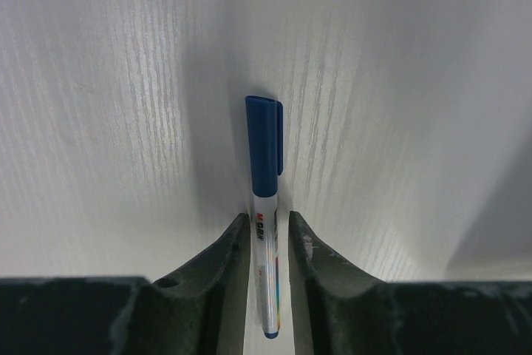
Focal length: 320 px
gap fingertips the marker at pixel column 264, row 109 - 5 cm
